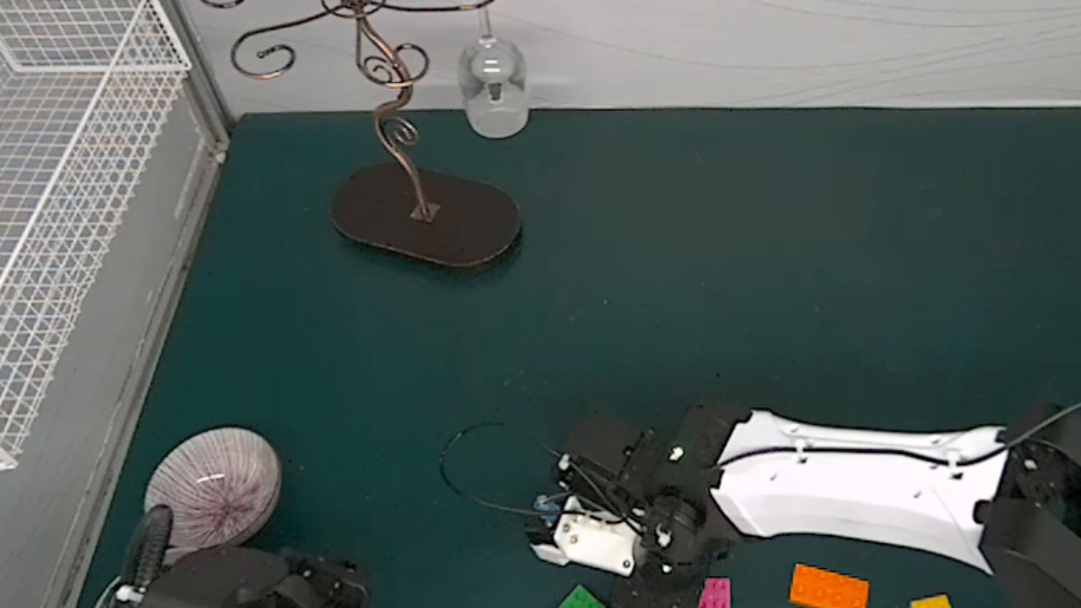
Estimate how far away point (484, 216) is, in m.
1.121
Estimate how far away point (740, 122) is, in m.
1.254
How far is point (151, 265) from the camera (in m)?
1.144
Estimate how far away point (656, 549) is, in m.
0.727
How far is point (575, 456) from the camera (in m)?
0.702
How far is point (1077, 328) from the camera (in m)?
1.057
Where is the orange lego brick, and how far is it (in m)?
(843, 597), 0.864 m
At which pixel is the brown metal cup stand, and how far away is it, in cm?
(445, 215), 112.2 cm
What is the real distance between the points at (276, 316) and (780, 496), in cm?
66.1
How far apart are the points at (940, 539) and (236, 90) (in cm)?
102.4
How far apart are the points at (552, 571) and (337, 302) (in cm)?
43.0
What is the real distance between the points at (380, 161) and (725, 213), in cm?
38.5
